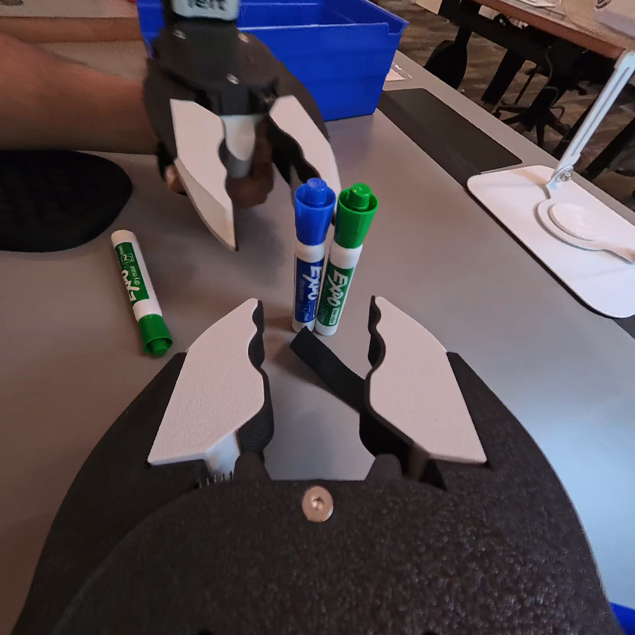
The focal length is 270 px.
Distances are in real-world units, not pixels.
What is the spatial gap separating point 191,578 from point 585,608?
0.200ft

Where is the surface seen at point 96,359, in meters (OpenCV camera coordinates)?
(-0.155, 0.030, 0.186)

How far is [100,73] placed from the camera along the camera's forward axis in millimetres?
224

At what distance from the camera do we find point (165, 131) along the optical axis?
14.8 cm

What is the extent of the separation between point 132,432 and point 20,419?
17.1cm

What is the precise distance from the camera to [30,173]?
25.2 centimetres

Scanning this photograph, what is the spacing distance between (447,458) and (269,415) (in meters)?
0.046

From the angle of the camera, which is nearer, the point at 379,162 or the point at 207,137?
the point at 207,137

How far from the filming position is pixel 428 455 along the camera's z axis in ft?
0.201

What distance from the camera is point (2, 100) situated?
215 mm

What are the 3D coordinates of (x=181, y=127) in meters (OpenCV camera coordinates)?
(-0.077, -0.108, 0.151)

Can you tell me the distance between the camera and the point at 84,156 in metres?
0.272

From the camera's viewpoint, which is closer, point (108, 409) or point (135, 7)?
point (108, 409)

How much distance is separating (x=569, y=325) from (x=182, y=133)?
1.104ft

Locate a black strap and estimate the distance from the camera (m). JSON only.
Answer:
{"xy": [326, 366], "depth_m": 0.194}

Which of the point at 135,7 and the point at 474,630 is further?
the point at 135,7

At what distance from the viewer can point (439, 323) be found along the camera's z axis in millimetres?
229

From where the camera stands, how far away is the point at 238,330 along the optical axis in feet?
0.335
